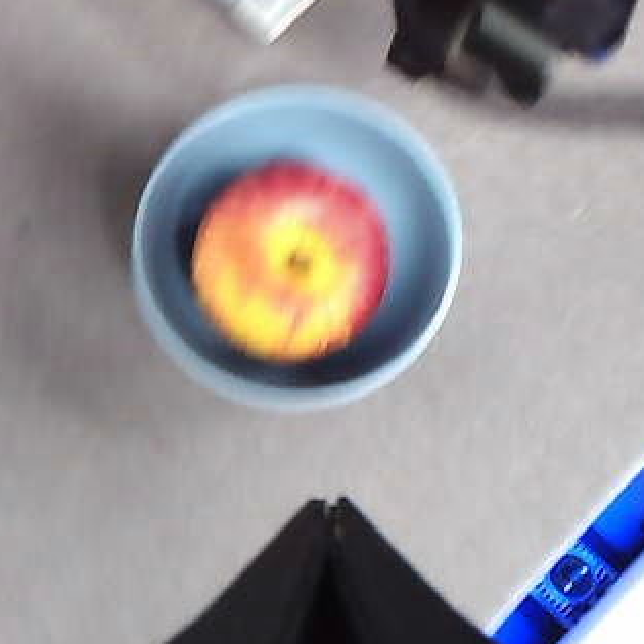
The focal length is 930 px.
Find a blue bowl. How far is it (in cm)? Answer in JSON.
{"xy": [324, 125], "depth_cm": 36.3}
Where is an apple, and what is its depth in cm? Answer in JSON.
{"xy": [293, 246], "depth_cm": 33.4}
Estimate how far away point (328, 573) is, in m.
0.11
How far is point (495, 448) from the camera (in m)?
0.38
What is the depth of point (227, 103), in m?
0.41
